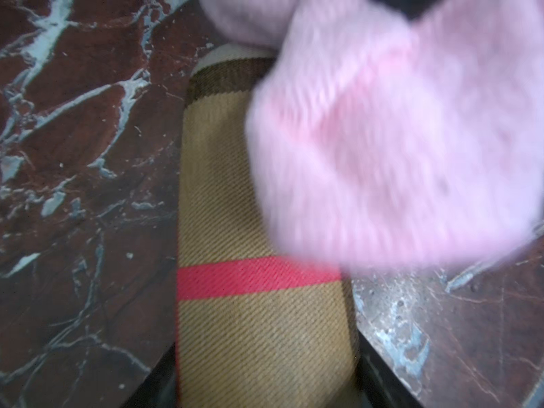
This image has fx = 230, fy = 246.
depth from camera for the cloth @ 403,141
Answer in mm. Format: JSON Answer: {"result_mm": 40}
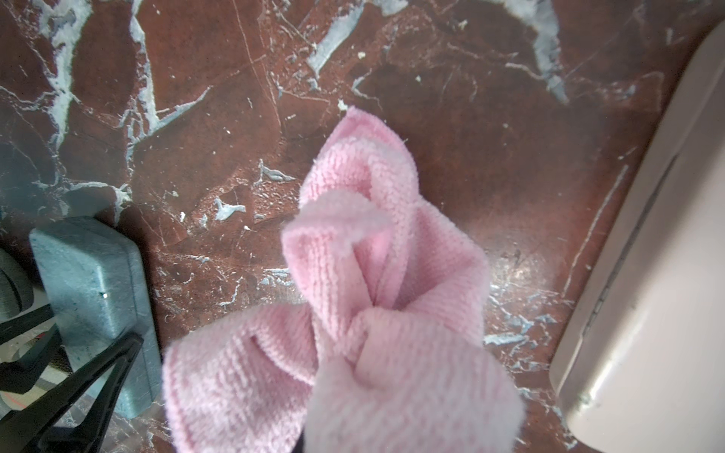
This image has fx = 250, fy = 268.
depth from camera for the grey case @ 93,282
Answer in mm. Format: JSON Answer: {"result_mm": 174}
